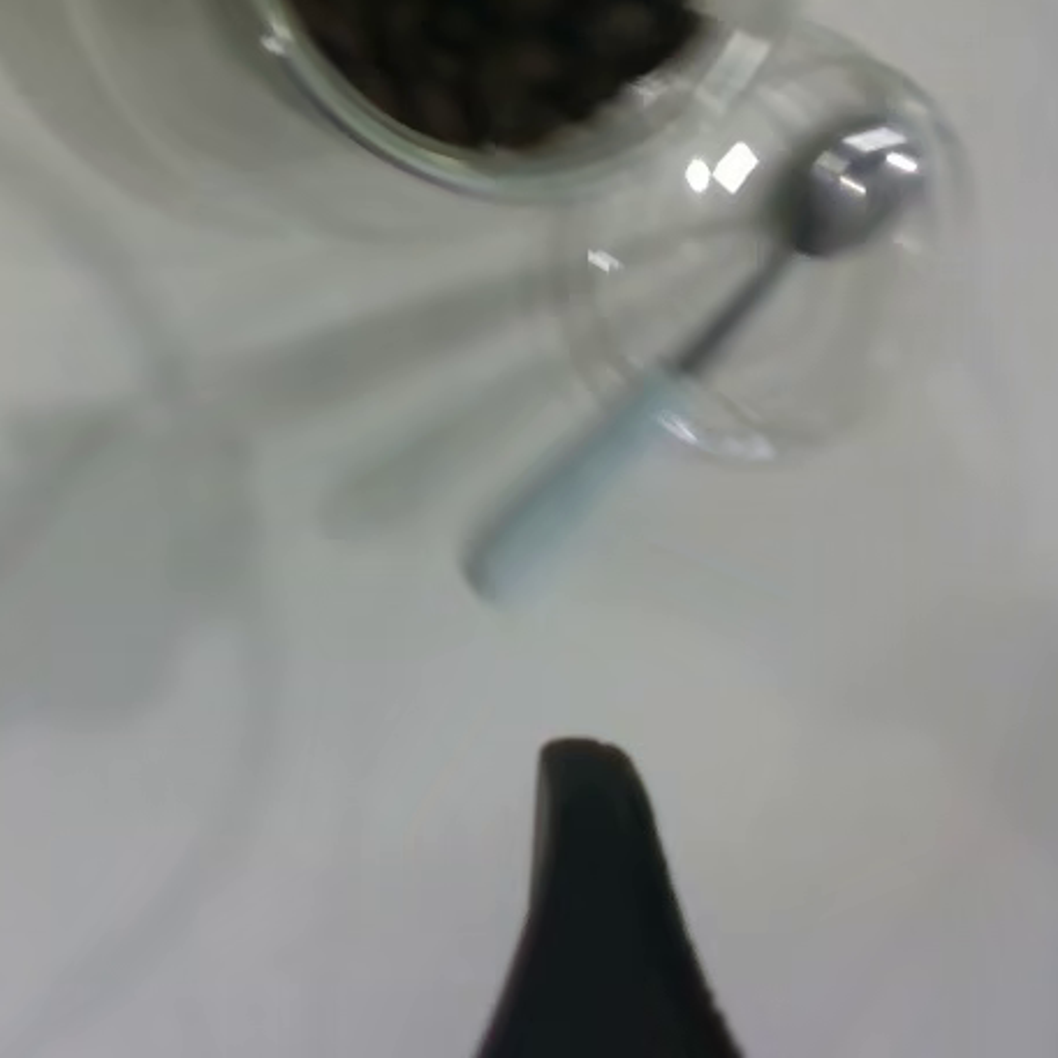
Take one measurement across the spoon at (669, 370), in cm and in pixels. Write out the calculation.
Physical size ≈ 13.9 cm
Endpoints: (468, 578), (904, 128)
Apparent size = √((904 - 468)² + (578 - 128)²) = 627 px
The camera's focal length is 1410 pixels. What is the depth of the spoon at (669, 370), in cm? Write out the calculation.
Depth = focal length · physical size / apparent size = 1410 · 13.9 / 627 = 31.3 cm
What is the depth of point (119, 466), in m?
0.253
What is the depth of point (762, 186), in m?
0.298
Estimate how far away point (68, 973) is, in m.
0.269
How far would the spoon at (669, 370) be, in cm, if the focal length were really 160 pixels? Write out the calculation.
Depth = focal length · physical size / apparent size = 160 · 13.9 / 627 = 3.5 cm
